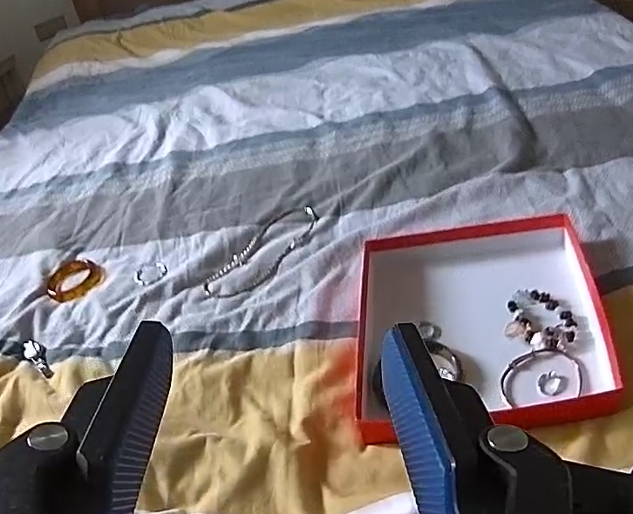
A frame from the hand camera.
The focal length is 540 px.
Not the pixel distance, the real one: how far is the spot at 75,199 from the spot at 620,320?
The spot at 620,320 lies at a distance from the spot at 75,199 of about 80.8 centimeters.
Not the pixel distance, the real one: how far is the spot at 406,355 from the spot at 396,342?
The spot at 396,342 lies at a distance from the spot at 406,355 of about 0.5 centimeters.
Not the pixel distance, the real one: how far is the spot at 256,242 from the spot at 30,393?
The spot at 30,393 lies at a distance from the spot at 256,242 of about 31.3 centimeters.
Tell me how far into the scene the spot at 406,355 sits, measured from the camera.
Along the camera's viewing axis, the spot at 406,355 is 10.9 centimeters out.
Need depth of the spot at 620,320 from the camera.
As far as I can tell, the spot at 620,320 is 41.6 centimeters from the camera.
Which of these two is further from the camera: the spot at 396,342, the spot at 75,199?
Of the spot at 396,342 and the spot at 75,199, the camera is farther from the spot at 75,199.
